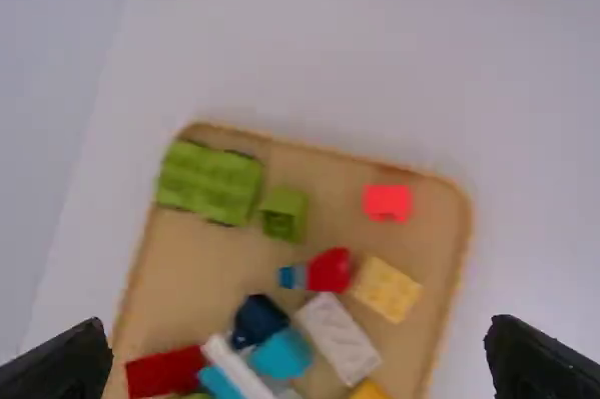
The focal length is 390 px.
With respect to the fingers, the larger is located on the left.
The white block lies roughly 20.7 cm from the fingertips.
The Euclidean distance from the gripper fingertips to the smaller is 21.1 cm.
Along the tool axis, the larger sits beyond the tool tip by 22.9 cm.
